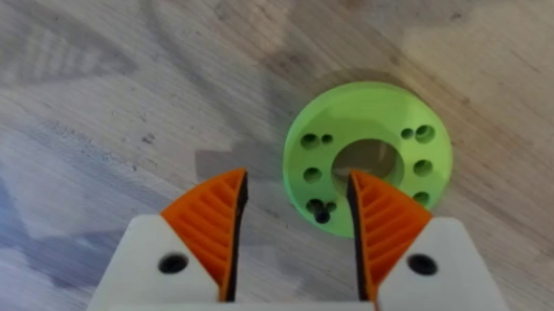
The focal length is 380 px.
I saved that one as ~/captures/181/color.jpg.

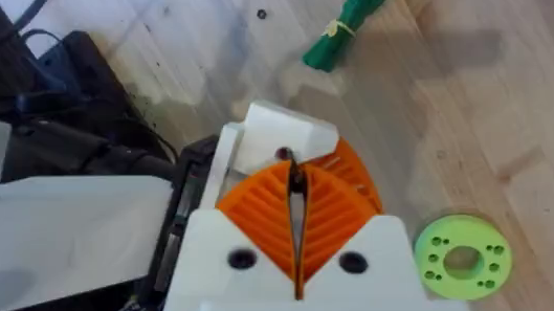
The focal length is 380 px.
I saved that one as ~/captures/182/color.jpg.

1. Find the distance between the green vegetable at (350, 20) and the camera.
about 33.3 cm
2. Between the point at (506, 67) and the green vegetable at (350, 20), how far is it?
about 14.7 cm
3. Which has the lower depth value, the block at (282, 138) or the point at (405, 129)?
the block at (282, 138)
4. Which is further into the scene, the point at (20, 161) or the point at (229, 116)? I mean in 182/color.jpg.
the point at (229, 116)
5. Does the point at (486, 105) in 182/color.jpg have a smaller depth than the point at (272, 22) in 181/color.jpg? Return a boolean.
false
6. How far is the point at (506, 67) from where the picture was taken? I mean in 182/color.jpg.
about 33.8 cm
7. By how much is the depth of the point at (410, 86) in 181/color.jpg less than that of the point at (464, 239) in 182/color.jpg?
16.7 cm
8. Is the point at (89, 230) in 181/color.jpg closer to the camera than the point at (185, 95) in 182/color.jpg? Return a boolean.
true
